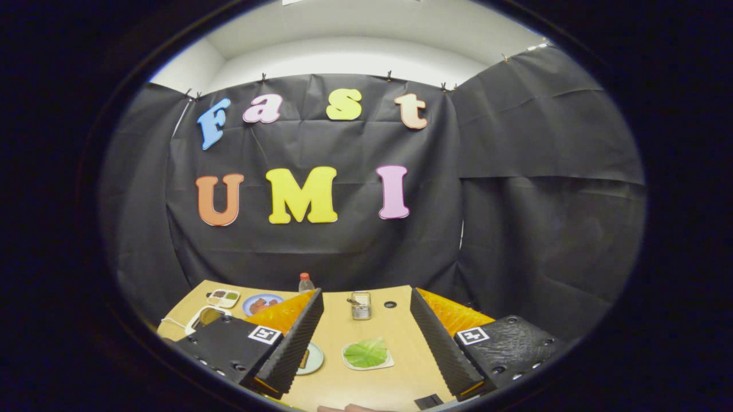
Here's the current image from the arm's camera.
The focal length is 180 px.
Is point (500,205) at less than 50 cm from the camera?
no
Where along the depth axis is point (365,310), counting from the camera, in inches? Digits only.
23.5
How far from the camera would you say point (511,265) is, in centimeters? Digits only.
59.9
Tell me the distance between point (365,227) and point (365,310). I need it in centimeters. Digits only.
46.7
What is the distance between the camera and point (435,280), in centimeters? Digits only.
100.1
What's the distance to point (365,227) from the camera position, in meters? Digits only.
0.924
